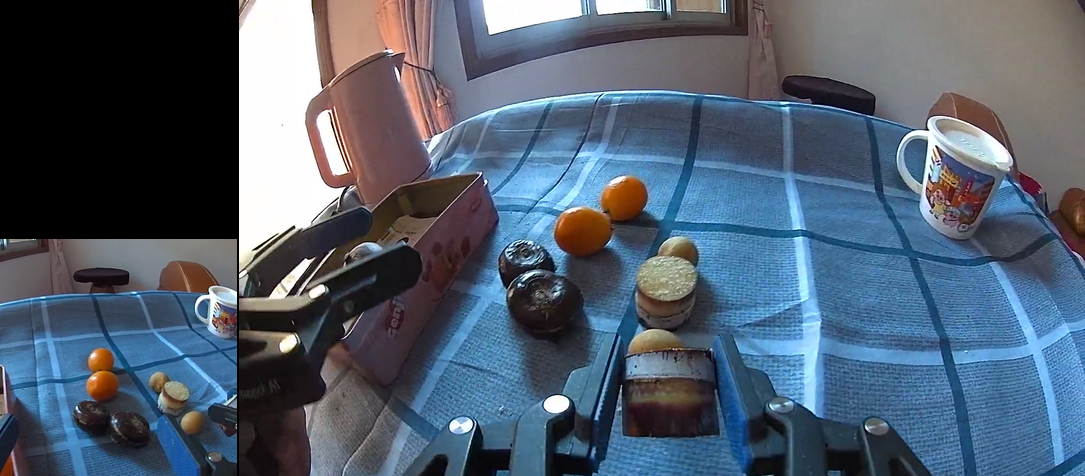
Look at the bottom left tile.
- viewer distance to the stool near (100,278): 190.6cm.
- depth of the point at (187,468): 7.6cm.
- distance from camera to the point at (41,420): 20.1cm.
- the mangosteens near (128,429) camera distance: 17.1cm.
- the point at (13,293) depth value: 154.7cm.
- the point at (26,345) distance from lens: 31.5cm.
